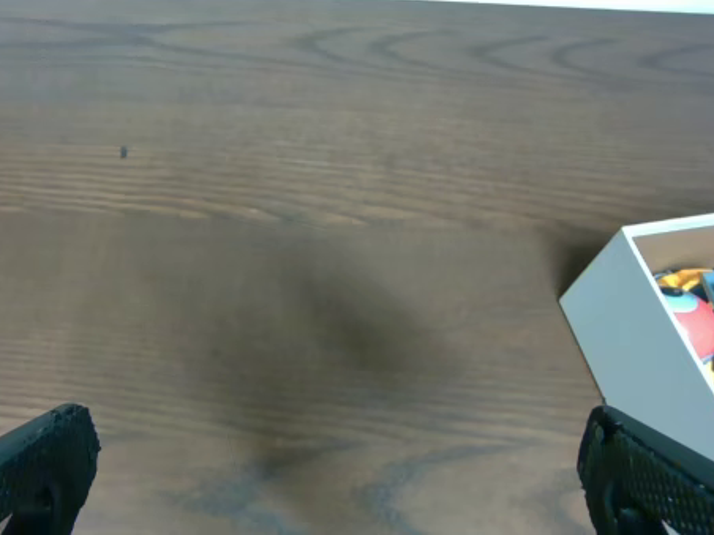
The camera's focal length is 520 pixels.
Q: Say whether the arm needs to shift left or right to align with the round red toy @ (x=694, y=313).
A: right
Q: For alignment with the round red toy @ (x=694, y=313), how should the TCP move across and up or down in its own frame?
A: right: 0.227 m, then down: 0.102 m
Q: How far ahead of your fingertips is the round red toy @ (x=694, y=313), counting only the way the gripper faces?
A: 0.198 m
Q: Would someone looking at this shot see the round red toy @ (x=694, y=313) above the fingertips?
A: yes
